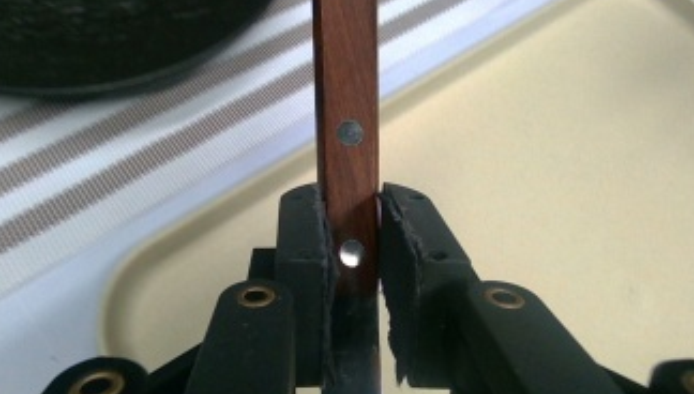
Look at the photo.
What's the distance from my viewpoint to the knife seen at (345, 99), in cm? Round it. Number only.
10
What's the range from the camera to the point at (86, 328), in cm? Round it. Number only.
16
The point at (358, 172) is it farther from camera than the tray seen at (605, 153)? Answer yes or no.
no
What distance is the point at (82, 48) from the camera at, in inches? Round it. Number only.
8
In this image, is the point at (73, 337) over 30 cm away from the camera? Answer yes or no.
no
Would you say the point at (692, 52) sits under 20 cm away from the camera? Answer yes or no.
no
